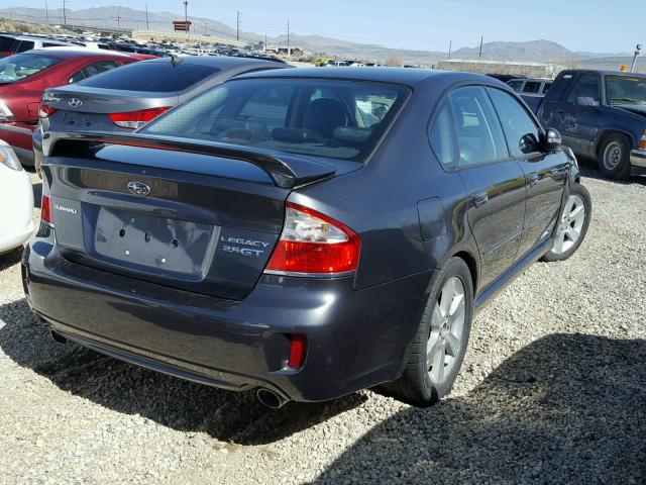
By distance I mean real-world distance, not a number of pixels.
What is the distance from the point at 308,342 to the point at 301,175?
2.04ft

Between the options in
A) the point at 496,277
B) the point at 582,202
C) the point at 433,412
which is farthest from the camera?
the point at 582,202

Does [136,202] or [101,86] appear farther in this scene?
[101,86]

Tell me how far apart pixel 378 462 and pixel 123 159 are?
166 cm

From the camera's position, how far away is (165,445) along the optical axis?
294 centimetres

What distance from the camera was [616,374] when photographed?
3.80 m

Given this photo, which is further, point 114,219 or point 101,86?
point 101,86

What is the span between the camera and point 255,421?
317 centimetres

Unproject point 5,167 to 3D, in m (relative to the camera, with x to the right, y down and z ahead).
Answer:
(-2.28, -0.54, 4.86)

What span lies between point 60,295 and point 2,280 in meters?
2.22

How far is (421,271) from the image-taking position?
295 cm

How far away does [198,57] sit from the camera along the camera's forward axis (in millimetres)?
7402

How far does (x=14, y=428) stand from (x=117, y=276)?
86 cm

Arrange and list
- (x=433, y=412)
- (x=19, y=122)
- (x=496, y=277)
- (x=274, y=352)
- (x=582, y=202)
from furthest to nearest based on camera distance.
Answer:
(x=19, y=122) > (x=582, y=202) > (x=496, y=277) > (x=433, y=412) > (x=274, y=352)

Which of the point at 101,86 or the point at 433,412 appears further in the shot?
the point at 101,86

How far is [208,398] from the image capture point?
3.35 meters

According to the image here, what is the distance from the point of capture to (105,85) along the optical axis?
262 inches

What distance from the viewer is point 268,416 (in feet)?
10.6

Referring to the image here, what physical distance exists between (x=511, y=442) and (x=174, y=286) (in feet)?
5.43

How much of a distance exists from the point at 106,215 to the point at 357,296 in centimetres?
113

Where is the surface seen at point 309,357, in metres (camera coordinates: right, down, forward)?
(-0.05, 0.43, 2.55)

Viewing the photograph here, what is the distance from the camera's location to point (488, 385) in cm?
365

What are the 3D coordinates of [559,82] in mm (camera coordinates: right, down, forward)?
(4409, -2980, 12609)
